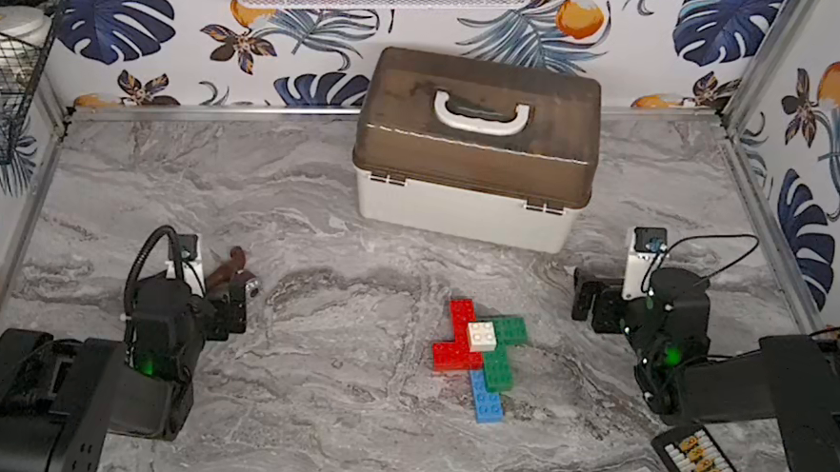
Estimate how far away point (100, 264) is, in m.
1.05
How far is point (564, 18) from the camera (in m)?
1.13
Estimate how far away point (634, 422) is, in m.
0.90
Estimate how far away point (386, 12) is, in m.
1.13
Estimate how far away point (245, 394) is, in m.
0.93
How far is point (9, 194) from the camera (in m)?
1.13
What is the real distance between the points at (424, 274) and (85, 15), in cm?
66.7
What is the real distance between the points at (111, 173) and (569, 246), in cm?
73.3
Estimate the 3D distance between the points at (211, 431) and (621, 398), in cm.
52.5
